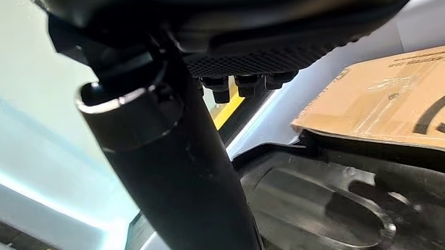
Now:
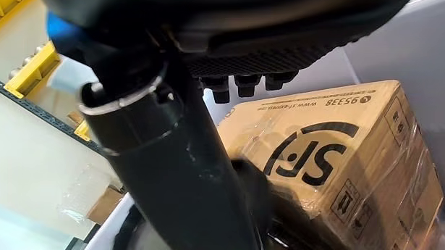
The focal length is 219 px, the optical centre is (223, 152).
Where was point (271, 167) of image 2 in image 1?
[427, 125]
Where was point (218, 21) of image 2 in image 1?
on the gripper
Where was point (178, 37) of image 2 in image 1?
on the gripper
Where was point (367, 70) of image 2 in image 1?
out of view
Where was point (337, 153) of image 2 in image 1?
out of view
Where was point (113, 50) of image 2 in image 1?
on the gripper
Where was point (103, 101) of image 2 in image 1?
on the gripper
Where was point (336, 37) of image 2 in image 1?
on the gripper
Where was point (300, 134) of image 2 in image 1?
out of view
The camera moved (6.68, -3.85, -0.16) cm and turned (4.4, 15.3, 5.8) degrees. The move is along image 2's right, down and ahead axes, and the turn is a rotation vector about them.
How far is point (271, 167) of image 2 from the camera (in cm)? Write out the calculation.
Match in image 1: (427, 125)
Lens distortion: small
Corrected for the turn = (427, 125) rotated by (-4.4, -15.3, -5.8) degrees = (335, 131)
Parallax in x = 335 - 271 = 64 px
Pixels from centre = 335 - 223 = 112 px
Depth = (focal length * move right - pixels from centre * move ahead) / parallax = (219 * 6.68 - 112 * (-0.16)) / 64 = (1462.92 - (-17.92)) / 64 = 1480.84 / 64 = 23.1 cm
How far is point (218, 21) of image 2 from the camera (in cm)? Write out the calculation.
Match in image 1: it moves with the camera, so can't triangulate
Depth by eye ≈ 4.8 cm
